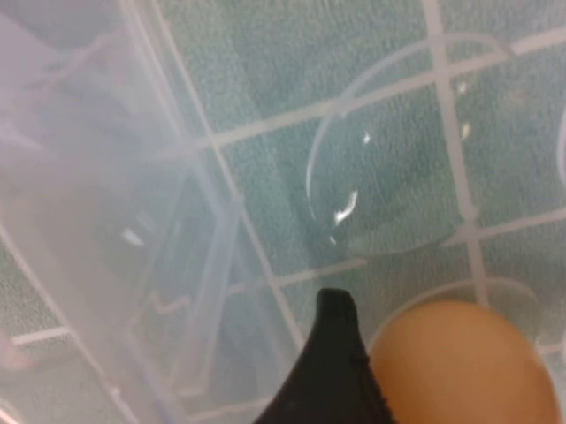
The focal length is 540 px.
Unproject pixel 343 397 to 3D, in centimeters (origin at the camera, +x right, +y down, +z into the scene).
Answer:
(0.8, 2.3, 7.0)

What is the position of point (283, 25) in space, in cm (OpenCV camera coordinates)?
(0.0, -3.4, 9.6)

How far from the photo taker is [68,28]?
10.1 cm

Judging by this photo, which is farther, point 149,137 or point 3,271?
point 3,271

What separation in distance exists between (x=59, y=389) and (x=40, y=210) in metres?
0.06

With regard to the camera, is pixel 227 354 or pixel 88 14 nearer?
pixel 88 14

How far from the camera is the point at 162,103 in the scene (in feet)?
0.35

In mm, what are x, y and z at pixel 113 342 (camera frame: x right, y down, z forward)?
(-46, 34, 147)

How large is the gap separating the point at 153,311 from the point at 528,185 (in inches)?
3.69

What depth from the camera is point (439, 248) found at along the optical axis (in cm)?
12.0

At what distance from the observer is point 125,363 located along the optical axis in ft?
0.49

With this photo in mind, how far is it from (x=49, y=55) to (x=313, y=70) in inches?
1.98

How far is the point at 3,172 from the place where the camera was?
121mm

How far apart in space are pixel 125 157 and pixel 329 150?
4.3cm

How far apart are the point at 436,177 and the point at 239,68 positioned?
4.5cm

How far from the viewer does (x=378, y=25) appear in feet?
0.31

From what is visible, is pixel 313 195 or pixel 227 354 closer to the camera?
pixel 313 195

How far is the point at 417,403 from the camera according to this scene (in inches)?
4.13

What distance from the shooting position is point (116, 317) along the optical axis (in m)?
0.14

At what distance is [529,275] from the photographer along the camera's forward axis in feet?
0.40
